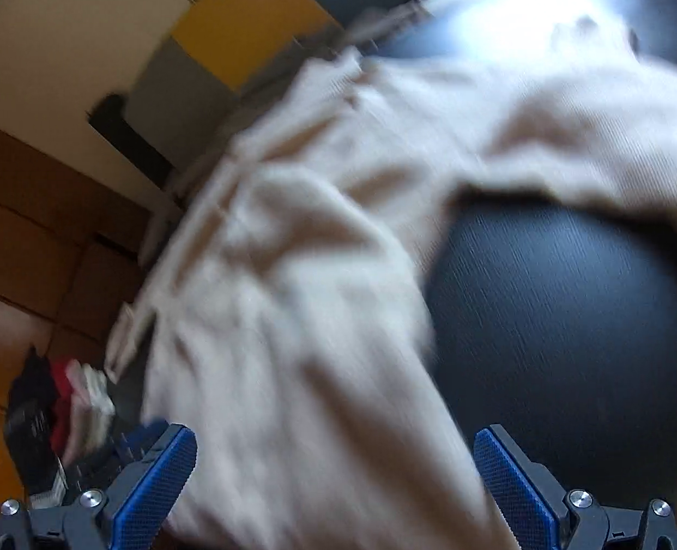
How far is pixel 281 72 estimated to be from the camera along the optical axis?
741 millimetres

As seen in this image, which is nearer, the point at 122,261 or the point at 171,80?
the point at 171,80

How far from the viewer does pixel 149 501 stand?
0.209ft

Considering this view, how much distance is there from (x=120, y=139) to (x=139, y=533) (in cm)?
133.7

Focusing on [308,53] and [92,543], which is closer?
[92,543]

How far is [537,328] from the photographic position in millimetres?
132

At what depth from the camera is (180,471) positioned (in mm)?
87

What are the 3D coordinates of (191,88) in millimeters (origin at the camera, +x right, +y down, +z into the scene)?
(-441, -598, 861)

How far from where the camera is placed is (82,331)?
0.94 metres

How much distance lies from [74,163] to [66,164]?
49 millimetres

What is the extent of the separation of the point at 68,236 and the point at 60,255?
0.316 ft

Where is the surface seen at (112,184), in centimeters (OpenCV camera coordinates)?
(-102.3, -45.9, 125.7)

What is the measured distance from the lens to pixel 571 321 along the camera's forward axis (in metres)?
0.12

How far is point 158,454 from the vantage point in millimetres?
79

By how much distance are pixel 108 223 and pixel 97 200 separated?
140 millimetres

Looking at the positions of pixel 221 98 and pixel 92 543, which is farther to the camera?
pixel 221 98

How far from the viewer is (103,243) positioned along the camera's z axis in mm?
1159
